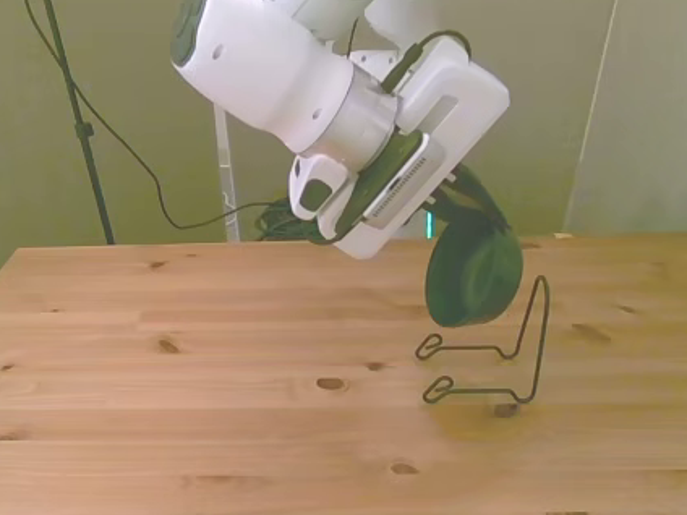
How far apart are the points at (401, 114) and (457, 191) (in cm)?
9.9
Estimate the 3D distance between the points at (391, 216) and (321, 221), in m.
0.065
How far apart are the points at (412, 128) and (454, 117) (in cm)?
3.5
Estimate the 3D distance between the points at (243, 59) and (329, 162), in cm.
10.8
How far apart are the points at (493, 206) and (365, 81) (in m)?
0.178
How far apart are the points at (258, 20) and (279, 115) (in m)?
0.069
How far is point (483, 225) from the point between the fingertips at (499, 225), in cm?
2.5
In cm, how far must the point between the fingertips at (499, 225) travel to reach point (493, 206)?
3.3
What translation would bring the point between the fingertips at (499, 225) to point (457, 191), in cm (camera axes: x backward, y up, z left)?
4.0, 2.7, 5.1
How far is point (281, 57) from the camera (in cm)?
46.6
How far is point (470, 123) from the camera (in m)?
0.528
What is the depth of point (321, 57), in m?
0.487
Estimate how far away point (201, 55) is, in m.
0.460
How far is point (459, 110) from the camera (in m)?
0.520
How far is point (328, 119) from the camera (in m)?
0.491
